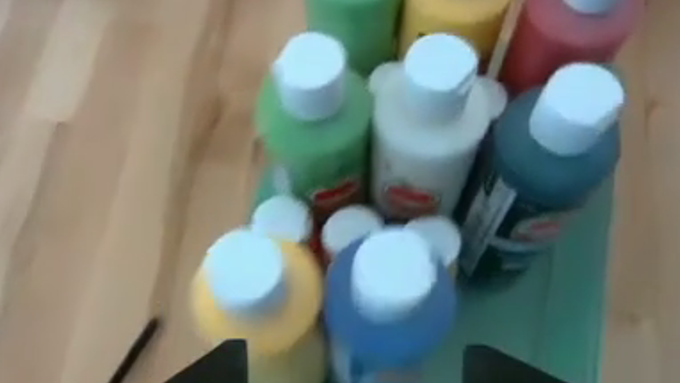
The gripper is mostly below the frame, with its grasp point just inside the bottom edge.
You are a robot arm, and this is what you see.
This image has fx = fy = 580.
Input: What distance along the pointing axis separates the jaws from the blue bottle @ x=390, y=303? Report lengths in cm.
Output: 7.4
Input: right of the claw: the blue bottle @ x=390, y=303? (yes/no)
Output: Yes
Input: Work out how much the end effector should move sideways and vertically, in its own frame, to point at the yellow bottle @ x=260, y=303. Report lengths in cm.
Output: left 2.5, down 2.3
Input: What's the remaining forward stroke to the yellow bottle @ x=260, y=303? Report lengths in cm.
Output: 8.1
